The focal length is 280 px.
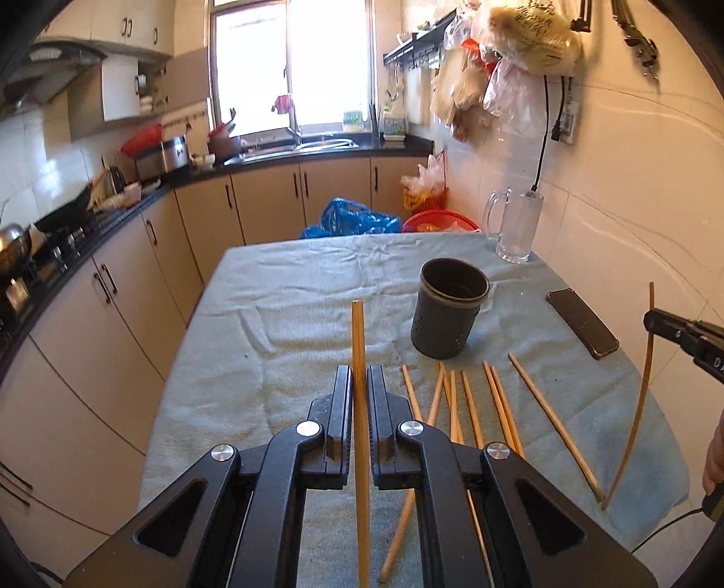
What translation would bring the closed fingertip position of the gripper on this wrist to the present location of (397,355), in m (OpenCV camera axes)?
(0.046, 0.032, 0.210)

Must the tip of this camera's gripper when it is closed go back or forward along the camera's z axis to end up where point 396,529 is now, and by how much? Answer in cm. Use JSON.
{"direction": "forward", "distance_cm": 4.8}

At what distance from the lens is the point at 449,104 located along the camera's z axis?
32.99 inches

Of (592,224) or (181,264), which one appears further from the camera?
(181,264)

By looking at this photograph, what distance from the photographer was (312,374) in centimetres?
31.9

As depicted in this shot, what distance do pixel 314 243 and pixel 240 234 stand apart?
106.6 cm

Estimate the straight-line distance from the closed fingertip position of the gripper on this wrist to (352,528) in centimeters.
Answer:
16.8

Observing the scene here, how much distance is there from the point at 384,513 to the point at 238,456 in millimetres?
201

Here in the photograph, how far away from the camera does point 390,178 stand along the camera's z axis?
1.379m

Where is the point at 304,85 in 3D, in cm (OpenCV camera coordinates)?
(-37.8, -148.4, 145.6)

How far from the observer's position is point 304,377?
0.315m

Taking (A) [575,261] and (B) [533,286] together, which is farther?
(A) [575,261]

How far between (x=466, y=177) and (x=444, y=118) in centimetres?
27.2

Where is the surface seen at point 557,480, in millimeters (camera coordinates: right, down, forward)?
(206, 186, 188)

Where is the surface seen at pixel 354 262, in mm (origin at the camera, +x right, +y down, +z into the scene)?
(-11, -74, 518)

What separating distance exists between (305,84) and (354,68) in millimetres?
363

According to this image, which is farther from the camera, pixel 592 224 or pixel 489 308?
pixel 592 224

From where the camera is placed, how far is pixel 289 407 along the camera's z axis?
0.921 ft

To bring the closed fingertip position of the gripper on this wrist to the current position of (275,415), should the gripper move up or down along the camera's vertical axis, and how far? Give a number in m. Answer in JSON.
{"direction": "down", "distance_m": 0.087}

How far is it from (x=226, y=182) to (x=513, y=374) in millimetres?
1480

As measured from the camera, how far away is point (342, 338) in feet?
1.194

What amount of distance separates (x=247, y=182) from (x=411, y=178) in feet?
2.722

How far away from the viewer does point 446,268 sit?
1.079 feet

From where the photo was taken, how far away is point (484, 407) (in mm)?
276

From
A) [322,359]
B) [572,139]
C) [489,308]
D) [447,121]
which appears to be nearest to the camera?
[322,359]

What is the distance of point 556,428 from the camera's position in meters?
0.238

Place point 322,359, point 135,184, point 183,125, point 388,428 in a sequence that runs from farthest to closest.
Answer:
point 183,125 → point 135,184 → point 322,359 → point 388,428
